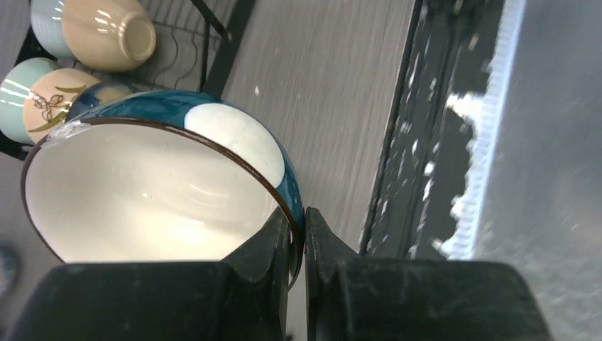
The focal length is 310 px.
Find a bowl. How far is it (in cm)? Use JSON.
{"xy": [157, 180], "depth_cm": 16.0}
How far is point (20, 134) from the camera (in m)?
0.381
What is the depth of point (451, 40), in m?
0.408
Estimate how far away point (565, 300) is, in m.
0.363
